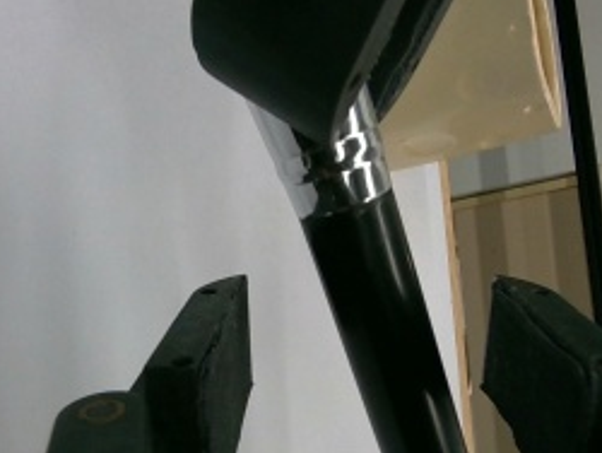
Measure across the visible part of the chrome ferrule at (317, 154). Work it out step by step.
True span: about 1.9 cm
Opposite edges: (274, 164), (382, 140)
Apparent span = sqrt((382 - 274)^2 + (164 - 140)^2) = 111 px
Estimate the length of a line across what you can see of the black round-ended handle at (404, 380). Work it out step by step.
True span: about 1.6 cm
Opposite edges: (362, 395), (442, 368)
Apparent span = sqrt((442 - 362)^2 + (395 - 368)^2) = 84 px
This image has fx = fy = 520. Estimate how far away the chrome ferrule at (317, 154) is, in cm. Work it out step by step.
Distance = focal length * true span / apparent span = 520 * 1.9 / 111 = 8.9 cm
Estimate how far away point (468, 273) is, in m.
1.505
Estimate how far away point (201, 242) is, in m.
0.192
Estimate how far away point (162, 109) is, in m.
0.183
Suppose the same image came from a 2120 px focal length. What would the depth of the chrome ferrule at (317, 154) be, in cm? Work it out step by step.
Distance = focal length * true span / apparent span = 2120 * 1.9 / 111 = 36.3 cm
